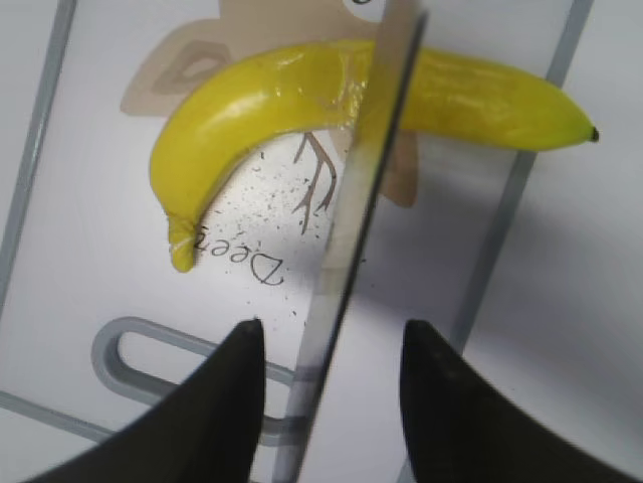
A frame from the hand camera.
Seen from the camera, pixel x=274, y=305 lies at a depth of 0.239 m.
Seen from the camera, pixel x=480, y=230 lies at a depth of 0.228 m.
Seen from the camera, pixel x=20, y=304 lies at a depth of 0.248 m.
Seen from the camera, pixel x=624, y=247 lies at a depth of 0.228 m.
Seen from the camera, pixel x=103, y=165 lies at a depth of 0.234 m.
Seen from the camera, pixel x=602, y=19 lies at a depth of 0.213 m.
